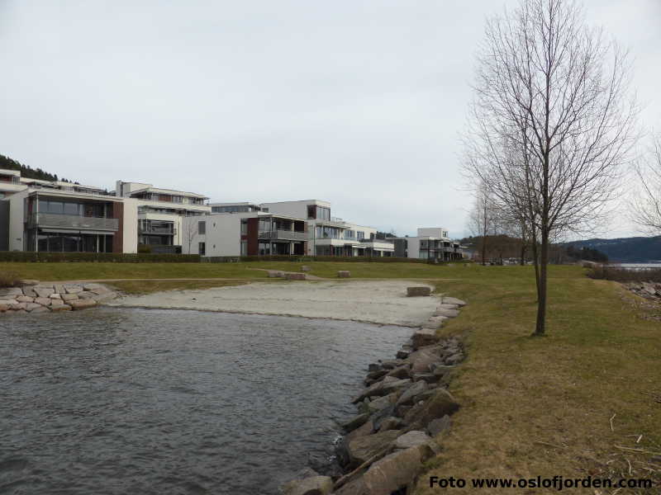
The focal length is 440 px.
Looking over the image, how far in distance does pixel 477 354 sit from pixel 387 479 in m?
6.12

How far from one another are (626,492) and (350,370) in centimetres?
877

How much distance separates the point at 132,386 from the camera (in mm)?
10586

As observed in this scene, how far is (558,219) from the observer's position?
12.5m

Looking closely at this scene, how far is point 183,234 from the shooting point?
238 feet

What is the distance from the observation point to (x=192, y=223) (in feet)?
235

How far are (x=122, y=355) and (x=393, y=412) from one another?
936 cm

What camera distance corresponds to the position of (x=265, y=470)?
6789 millimetres

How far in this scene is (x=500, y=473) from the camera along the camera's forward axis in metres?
4.70

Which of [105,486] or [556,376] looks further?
[556,376]

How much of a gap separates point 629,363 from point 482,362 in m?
2.72

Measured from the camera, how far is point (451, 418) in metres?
6.45

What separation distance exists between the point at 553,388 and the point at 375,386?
3991mm

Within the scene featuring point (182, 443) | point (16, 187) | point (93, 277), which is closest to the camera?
point (182, 443)

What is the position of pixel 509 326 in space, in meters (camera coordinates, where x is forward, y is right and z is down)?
(13.73, 5.60, 2.47)

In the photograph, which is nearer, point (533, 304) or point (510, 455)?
point (510, 455)

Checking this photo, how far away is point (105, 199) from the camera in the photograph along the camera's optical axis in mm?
48656

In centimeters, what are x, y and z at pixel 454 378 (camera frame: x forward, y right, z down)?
(865, 245, 258)

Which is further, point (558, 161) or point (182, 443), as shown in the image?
point (558, 161)

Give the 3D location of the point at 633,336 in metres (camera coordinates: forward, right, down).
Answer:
(10.96, 7.56, 2.22)

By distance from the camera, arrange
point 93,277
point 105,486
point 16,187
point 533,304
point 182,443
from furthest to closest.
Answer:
point 16,187, point 93,277, point 533,304, point 182,443, point 105,486

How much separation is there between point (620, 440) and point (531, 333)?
7186 millimetres

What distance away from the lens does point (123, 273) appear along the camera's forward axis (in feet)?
122
